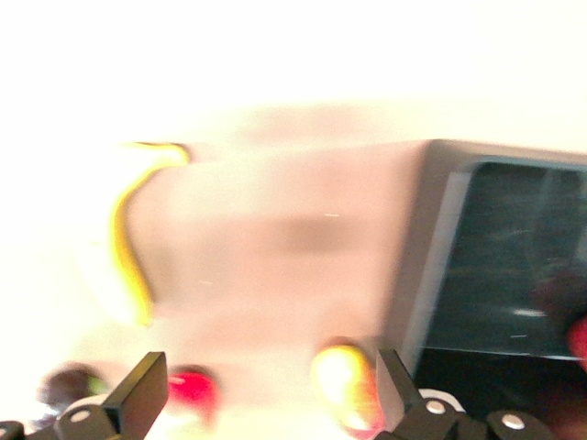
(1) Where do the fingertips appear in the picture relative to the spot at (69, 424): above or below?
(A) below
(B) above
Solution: (B)
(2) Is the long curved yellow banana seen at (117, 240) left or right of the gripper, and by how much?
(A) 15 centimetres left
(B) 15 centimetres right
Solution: (A)
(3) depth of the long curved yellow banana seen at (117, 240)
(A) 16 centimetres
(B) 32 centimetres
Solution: (B)
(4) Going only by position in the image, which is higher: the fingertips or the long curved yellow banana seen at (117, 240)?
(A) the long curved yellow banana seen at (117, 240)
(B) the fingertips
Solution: (A)
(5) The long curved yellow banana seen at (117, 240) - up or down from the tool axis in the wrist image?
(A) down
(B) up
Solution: (B)
